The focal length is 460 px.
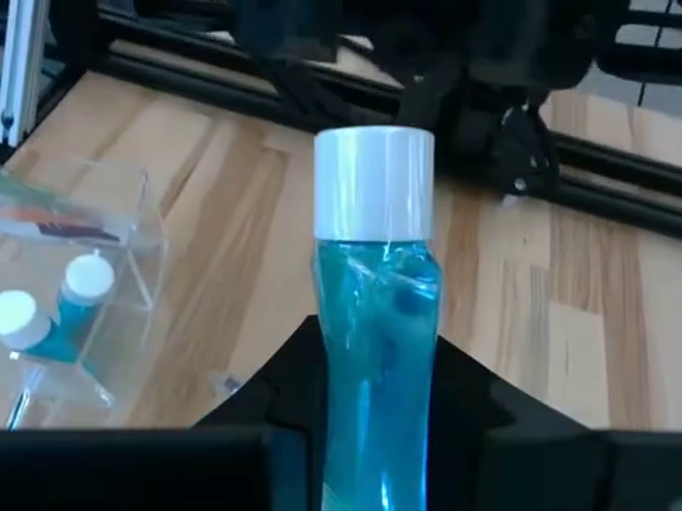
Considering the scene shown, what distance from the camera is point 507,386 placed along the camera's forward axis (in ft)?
0.24

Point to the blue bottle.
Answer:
(372,312)

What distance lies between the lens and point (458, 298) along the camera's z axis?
1.182ft

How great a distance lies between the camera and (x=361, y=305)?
0.08 metres

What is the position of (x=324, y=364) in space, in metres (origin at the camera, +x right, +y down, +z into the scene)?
(-0.003, 0.019, 0.081)

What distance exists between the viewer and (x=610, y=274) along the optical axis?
39.6 cm

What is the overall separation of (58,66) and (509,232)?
1.445 feet

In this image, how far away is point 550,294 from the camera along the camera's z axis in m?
0.38

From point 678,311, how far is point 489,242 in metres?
0.16

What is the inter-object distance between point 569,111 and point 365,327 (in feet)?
1.70

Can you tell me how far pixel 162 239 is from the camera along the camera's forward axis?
34.7 cm

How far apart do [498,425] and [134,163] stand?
0.39 meters

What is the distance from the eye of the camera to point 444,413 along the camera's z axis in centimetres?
7.2

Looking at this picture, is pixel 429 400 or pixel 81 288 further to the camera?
pixel 81 288

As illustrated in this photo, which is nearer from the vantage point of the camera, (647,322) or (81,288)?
(81,288)

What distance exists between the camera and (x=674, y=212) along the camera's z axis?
0.42 meters

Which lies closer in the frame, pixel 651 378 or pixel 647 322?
pixel 651 378

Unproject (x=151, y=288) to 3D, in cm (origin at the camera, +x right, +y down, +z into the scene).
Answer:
(-13.6, 2.4, 32.3)
